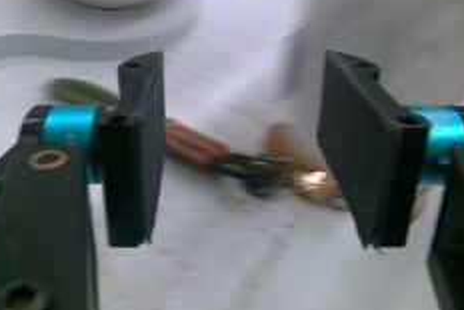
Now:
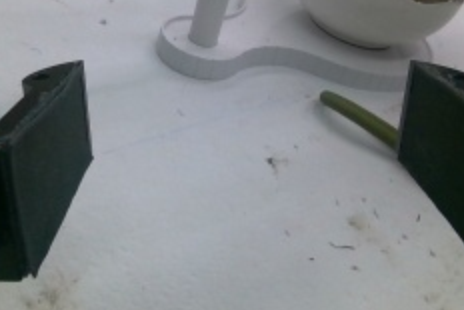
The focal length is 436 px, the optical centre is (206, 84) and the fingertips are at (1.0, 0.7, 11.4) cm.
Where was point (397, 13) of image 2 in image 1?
out of view
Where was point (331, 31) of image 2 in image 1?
out of view
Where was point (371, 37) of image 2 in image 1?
out of view
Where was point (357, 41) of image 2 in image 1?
[108, 3]
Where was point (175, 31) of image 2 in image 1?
out of view
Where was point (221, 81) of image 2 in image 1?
out of view
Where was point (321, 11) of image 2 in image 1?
out of view
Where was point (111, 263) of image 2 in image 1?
out of view
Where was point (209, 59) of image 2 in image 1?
out of view
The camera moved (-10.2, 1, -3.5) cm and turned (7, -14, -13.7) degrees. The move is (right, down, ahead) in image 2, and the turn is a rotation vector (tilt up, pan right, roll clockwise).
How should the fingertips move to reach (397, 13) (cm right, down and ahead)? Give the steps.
In image 1: out of view, so can't triangulate
Depth by eye ≈ 29.5 cm
Right of the camera = (x − centre x) × depth ÷ focal length = (397 − 206) × 29.5 ÷ 436 = 12.9 cm
Down from the camera = (y − centre y) × depth ÷ focal length = (13 − 84) × 29.5 ÷ 436 = -4.8 cm
From the fingertips = (right, down, depth) − fingertips = (12.9, -4.8, 29.5) − (1.0, 0.7, 11.4) = (11.9, -5.5, 18.1) cm
Between the fingers? no
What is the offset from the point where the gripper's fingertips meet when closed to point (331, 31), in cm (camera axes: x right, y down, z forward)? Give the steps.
In image 1: out of view, so can't triangulate
Depth by eye ≈ 34.1 cm
Right of the camera = (x − centre x) × depth ÷ focal length = (331 − 206) × 34.1 ÷ 436 = 9.8 cm
Down from the camera = (y − centre y) × depth ÷ focal length = (31 − 84) × 34.1 ÷ 436 = -4.1 cm
From the fingertips = (right, down, depth) − fingertips = (9.8, -4.1, 34.1) − (1.0, 0.7, 11.4) = (8.8, -4.8, 22.7) cm
Between the fingers? no
